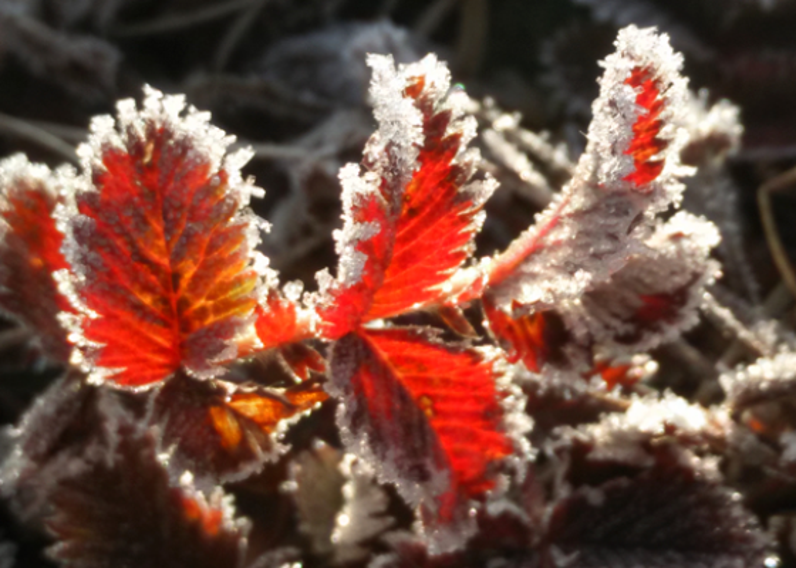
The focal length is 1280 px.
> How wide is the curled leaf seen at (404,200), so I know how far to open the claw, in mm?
11 millimetres.
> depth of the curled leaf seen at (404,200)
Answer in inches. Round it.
4 inches.
